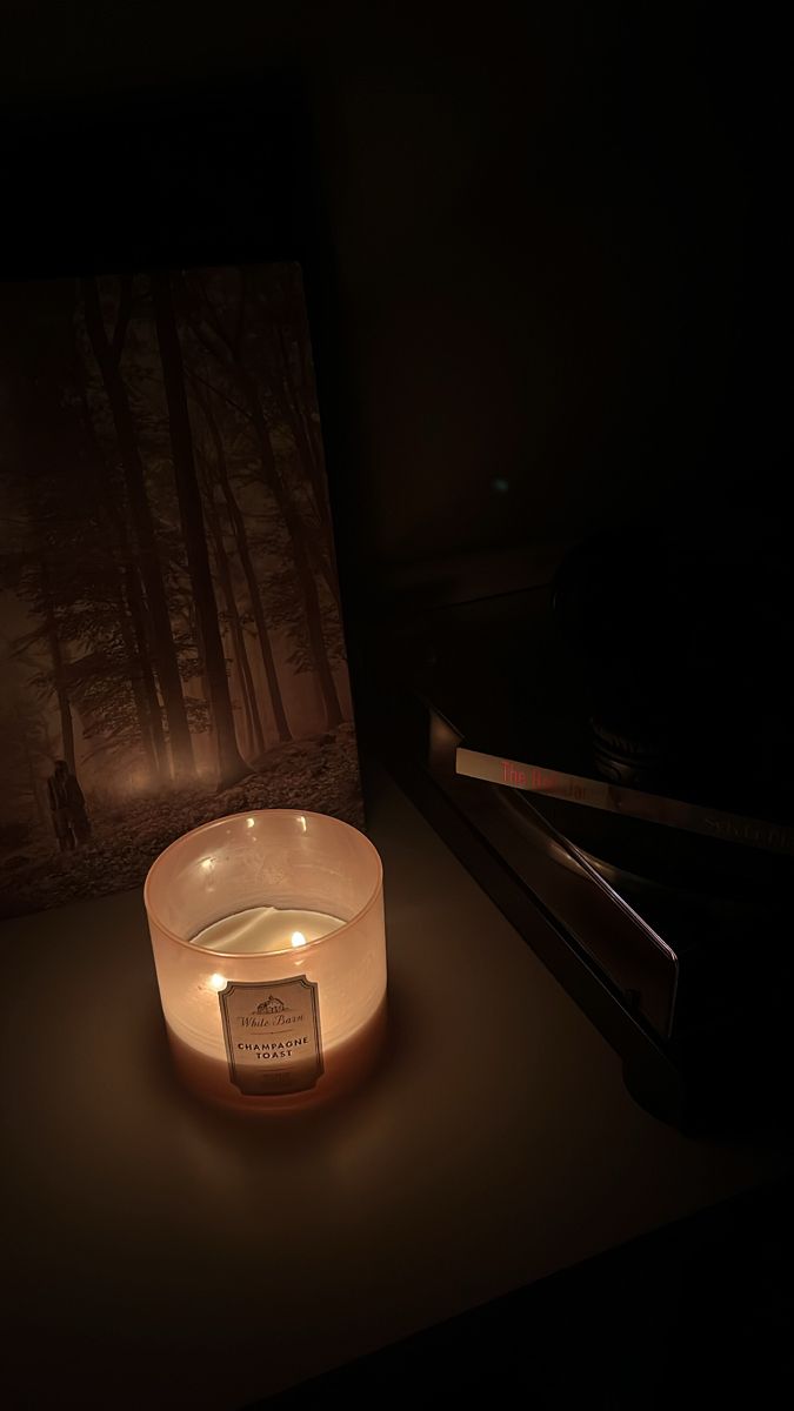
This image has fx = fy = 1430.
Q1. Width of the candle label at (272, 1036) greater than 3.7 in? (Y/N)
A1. N

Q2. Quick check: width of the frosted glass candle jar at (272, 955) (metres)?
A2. 0.098 m

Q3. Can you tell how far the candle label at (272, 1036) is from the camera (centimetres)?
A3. 58.2 cm

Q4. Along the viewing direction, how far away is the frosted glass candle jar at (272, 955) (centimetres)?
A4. 57.2 cm

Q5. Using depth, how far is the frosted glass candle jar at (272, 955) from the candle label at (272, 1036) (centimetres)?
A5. 3.6 cm

